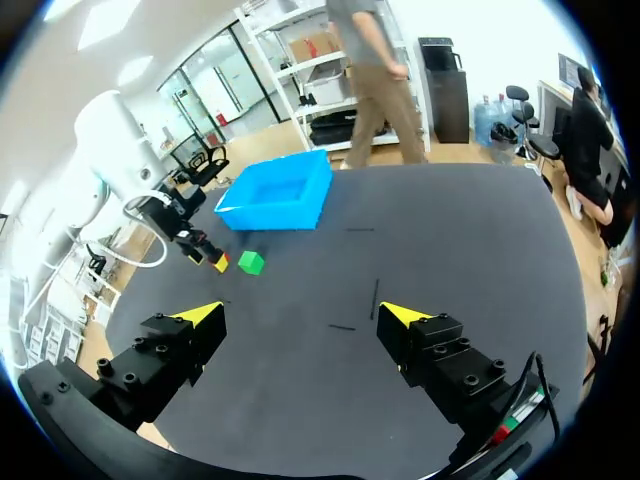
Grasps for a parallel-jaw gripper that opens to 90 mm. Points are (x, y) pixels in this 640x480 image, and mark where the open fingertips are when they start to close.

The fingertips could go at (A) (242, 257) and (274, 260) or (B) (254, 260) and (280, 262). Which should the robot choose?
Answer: A

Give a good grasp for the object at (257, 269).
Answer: [[240, 274], [269, 258]]

